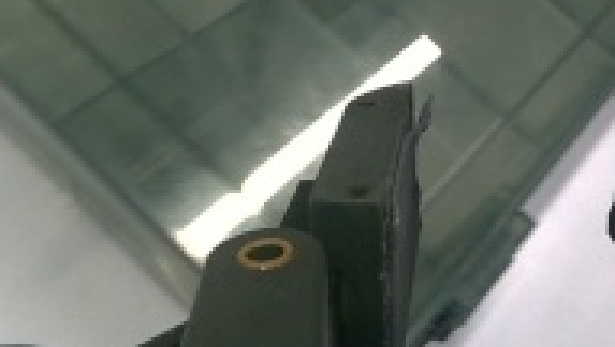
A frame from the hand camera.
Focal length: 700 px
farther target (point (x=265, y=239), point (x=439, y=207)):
Point (x=439, y=207).
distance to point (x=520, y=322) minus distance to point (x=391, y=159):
82 mm.
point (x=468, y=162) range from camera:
139 mm.
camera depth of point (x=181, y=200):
128 mm.
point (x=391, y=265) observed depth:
78 mm.
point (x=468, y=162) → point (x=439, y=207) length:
12 mm.
